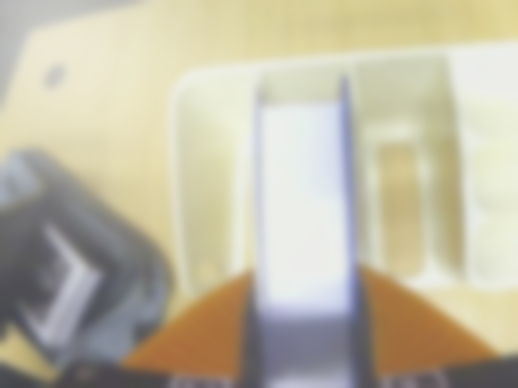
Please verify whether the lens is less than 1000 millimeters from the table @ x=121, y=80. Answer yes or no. Yes.
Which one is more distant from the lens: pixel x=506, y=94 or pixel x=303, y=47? pixel x=303, y=47
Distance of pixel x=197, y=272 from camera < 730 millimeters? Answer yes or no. Yes.
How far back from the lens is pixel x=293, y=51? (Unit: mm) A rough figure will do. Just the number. 532
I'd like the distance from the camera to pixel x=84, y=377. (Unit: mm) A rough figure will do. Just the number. 78
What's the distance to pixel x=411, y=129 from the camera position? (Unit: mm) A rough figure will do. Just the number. 448
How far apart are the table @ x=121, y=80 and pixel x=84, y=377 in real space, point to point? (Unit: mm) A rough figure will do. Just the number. 624
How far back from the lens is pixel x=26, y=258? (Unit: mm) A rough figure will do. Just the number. 477
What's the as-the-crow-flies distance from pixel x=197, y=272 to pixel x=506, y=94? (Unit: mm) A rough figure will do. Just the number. 351
